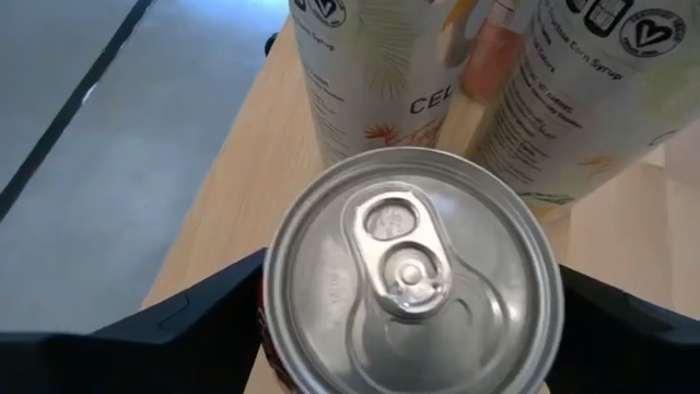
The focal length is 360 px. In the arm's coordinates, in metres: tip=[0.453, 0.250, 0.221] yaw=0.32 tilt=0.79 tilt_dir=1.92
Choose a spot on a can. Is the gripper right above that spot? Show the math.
Can: at (411, 280)
Where the gripper would land: (385, 262)
Offset right in the image ~ 0.002 m
Offset up in the image ~ -0.015 m
Image right, in the arm's axes = (cos(yaw), sin(yaw)) = (cos(0.32), sin(0.32)) = (0.949, 0.315)
Image up, in the arm's axes = (-sin(yaw), cos(yaw)) = (-0.315, 0.949)
Move = offset right * image right + offset up * image up = 0.002 * (0.949, 0.315) + (-0.015) * (-0.315, 0.949) = (0.007, -0.014) m
New position = tip + move = (0.453, 0.250) + (0.007, -0.014) = (0.460, 0.236) m
Length of the move = sqrt(0.007**2 + (-0.014)**2) = 0.016 m
Lined up (within 0.02 m)? 0.016 < 0.02, so yes
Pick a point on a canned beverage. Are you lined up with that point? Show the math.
Canned beverage: at (385, 47)
Where the gripper would land: (385, 262)
Offset right in the image ~ -0.001 m
Offset up in the image ~ 0.039 m
Image right, in the arm's axes = (cos(yaw), sin(yaw)) = (cos(0.32), sin(0.32)) = (0.949, 0.315)
Image up, in the arm's axes = (-sin(yaw), cos(yaw)) = (-0.315, 0.949)
Move = offset right * image right + offset up * image up = -0.001 * (0.949, 0.315) + 0.039 * (-0.315, 0.949) = (-0.013, 0.037) m
New position = tip + move = (0.453, 0.250) + (-0.013, 0.037) = (0.440, 0.287) m
Length of the move = sqrt((-0.013)**2 + 0.037**2) = 0.039 m
Lined up (within 0.02 m)? 0.039 >= 0.02, so no
